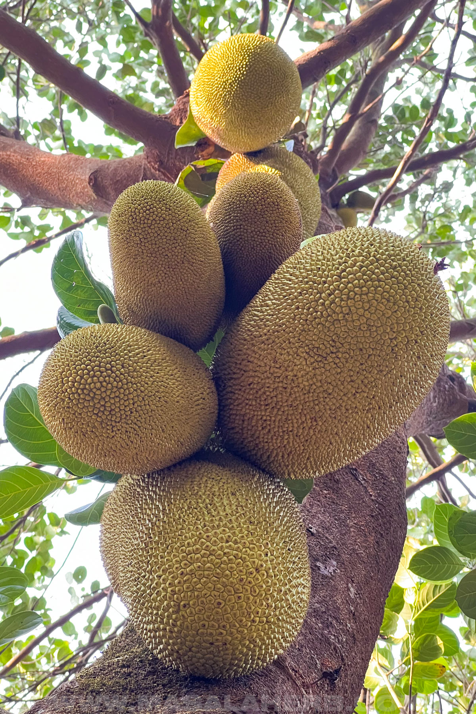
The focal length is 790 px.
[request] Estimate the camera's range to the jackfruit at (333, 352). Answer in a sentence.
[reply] The distance between the lens and the jackfruit at (333, 352) is 42.2 inches.
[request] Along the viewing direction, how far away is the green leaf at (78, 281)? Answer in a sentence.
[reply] From the viewpoint of this photo, the green leaf at (78, 281) is 54.7 inches away.
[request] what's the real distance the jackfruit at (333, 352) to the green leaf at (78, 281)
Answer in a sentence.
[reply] Measured point to point, the jackfruit at (333, 352) and the green leaf at (78, 281) are 21.0 inches apart.
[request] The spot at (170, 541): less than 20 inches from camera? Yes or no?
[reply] no
